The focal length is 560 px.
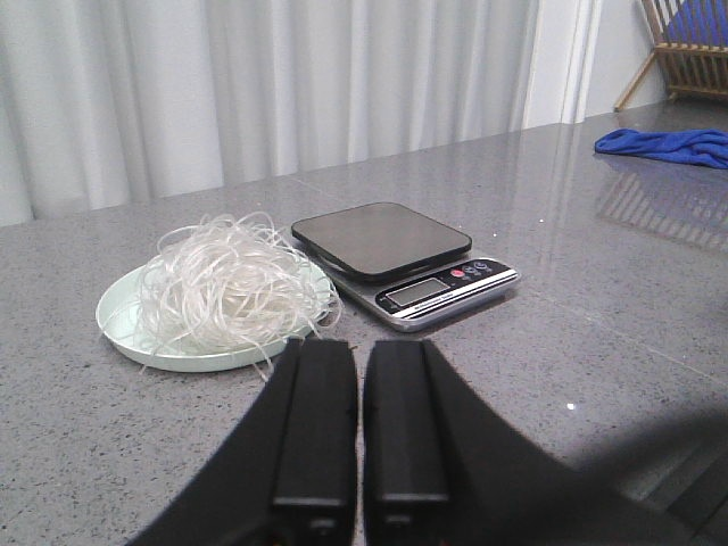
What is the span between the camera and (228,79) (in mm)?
795

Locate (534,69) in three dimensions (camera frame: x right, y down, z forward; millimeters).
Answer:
(351, -370, 1166)

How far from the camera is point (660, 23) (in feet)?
4.51

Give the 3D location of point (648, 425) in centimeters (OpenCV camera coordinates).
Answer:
(17.9, 11.2, 35.4)

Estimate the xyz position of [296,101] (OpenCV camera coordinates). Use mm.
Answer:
(-104, -222, 849)

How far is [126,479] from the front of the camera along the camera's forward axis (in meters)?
0.31

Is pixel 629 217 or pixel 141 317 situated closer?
pixel 141 317

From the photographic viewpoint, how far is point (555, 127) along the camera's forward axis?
1.20 meters

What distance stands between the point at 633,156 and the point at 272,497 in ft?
3.46

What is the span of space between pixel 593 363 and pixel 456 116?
733 mm

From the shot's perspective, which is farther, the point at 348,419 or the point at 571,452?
the point at 571,452

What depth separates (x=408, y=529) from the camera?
0.245 ft

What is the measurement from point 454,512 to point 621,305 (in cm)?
47.5

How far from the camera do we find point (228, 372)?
0.40 m

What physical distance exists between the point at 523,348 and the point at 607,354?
0.06 meters

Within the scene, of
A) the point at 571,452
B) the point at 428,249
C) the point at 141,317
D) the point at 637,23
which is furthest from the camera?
the point at 637,23

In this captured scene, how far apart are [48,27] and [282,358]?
694mm

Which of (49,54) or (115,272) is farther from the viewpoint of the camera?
(49,54)

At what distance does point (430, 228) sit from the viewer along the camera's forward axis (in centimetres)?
56.3

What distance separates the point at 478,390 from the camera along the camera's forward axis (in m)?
0.38

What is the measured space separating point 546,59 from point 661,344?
34.77 inches

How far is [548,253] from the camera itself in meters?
0.60

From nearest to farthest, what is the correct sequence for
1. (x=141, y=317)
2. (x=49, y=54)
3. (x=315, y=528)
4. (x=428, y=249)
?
(x=315, y=528), (x=141, y=317), (x=428, y=249), (x=49, y=54)
